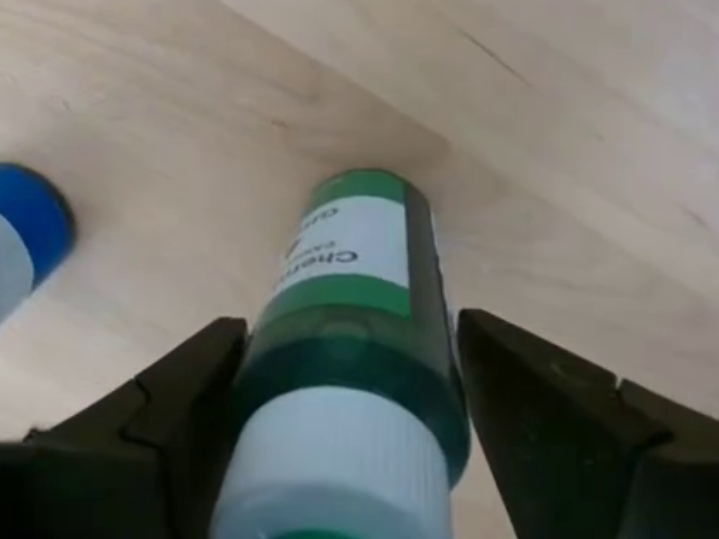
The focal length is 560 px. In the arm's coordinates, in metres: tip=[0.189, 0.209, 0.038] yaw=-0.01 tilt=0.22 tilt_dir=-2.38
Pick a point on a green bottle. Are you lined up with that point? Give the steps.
Green bottle: at (355, 294)
Spot straight below the gripper: (368, 221)
Error right in the picture ~ 0.001 m
Error up in the picture ~ 0.019 m (measured in the arm's xy plane; from this camera angle, the point appears below the landing spot)
Picture right, in the arm's axes = (cos(yaw), sin(yaw)) = (cos(-0.01), sin(-0.01)) = (1.000, -0.010)
Picture up, in the arm's axes = (-sin(yaw), cos(yaw)) = (0.010, 1.000)
Move = error right * picture right + error up * picture up = 0.001 * (1.000, -0.010) + 0.019 * (0.010, 1.000) = (0.001, 0.019) m
Target = tip + move = (0.189, 0.209) + (0.001, 0.019) = (0.190, 0.228) m
Distance to move = sqrt(0.001**2 + 0.019**2) = 0.019 m
Lined up (within 0.02 m)? 0.019 < 0.02, so yes
